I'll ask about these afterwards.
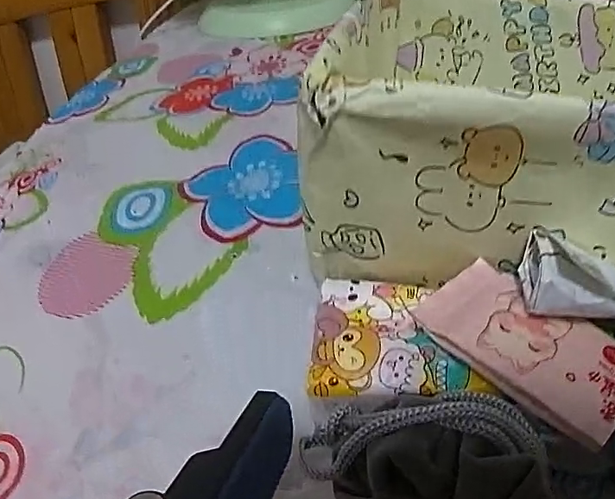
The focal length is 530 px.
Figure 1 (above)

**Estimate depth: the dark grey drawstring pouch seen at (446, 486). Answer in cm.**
Around 10.7 cm

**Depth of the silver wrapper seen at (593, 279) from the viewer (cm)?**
Around 14.5 cm

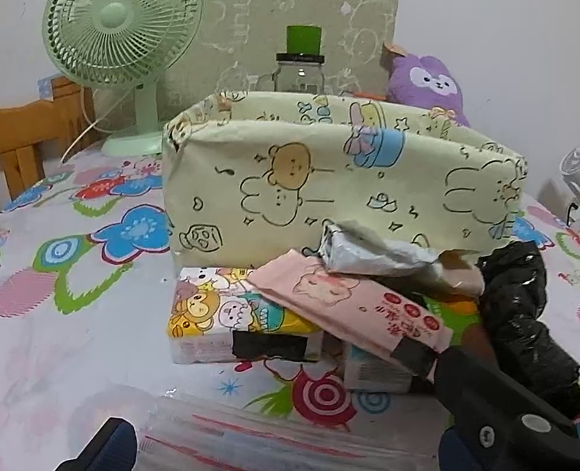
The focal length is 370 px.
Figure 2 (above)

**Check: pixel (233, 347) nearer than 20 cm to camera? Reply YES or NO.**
YES

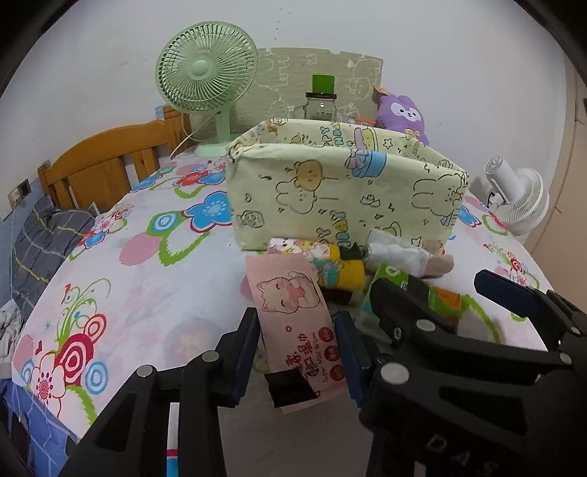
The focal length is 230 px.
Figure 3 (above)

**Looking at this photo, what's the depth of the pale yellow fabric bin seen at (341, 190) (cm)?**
Around 15.3 cm

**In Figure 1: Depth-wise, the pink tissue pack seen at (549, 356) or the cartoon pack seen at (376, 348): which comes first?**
The pink tissue pack

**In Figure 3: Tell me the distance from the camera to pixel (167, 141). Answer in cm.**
Around 53.1 cm

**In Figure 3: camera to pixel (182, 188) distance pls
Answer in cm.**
Around 31.3 cm

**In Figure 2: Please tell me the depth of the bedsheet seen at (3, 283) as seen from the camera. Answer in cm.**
Around 20.9 cm

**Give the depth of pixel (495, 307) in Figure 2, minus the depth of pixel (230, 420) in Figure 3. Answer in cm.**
5.7 cm

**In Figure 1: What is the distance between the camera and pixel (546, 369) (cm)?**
Around 14.2 cm

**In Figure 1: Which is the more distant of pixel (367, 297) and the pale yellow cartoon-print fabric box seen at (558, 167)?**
Pixel (367, 297)

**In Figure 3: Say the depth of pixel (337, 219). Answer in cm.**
Around 17.0 cm

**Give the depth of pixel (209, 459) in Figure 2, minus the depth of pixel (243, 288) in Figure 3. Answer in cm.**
-5.8 cm

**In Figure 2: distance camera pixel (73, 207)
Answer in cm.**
Around 31.7 cm

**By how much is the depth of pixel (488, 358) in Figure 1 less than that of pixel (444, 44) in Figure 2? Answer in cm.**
45.5 cm

